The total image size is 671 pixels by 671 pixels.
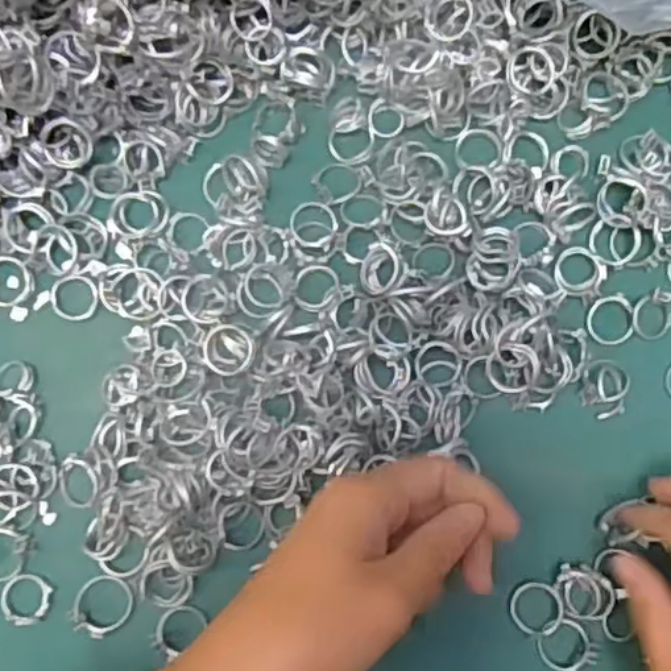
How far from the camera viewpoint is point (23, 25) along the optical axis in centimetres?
32.7

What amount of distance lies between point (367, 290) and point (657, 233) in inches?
5.14

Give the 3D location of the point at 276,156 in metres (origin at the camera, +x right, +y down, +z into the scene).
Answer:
(-0.027, -0.082, 0.374)

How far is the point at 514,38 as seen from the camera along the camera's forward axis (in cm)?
36.5

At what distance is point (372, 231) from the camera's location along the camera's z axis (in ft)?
1.19

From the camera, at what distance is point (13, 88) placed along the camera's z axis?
333 mm

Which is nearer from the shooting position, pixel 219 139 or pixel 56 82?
pixel 56 82

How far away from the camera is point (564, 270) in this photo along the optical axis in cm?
35.8

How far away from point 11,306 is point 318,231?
0.465ft

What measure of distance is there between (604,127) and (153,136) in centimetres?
20.5

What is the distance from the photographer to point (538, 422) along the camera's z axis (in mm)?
344

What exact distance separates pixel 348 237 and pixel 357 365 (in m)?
0.06

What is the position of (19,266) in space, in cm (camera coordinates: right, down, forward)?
(-14.2, -3.0, 37.3)

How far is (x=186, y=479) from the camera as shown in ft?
1.08

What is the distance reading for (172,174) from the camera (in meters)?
0.38

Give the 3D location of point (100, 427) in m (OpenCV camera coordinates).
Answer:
(-0.101, 0.040, 0.353)

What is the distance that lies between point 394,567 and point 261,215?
179mm

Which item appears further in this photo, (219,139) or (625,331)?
(219,139)

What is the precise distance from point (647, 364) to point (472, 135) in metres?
0.13

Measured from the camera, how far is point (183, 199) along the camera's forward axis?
382 millimetres
